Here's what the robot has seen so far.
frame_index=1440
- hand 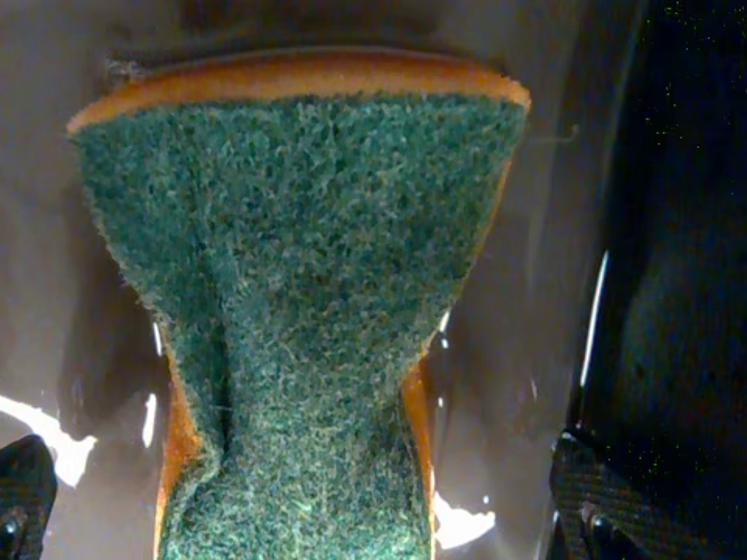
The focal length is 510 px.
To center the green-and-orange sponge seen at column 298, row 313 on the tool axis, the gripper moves 0 millimetres to the left and 37 millimetres up.
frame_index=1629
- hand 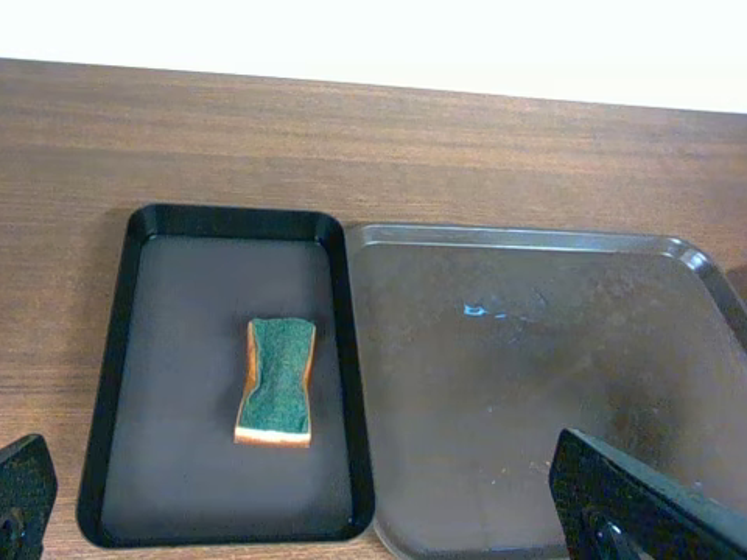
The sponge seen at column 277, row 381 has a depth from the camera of 376 millimetres.
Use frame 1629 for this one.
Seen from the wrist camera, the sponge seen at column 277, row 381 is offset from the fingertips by 23 millimetres to the left.
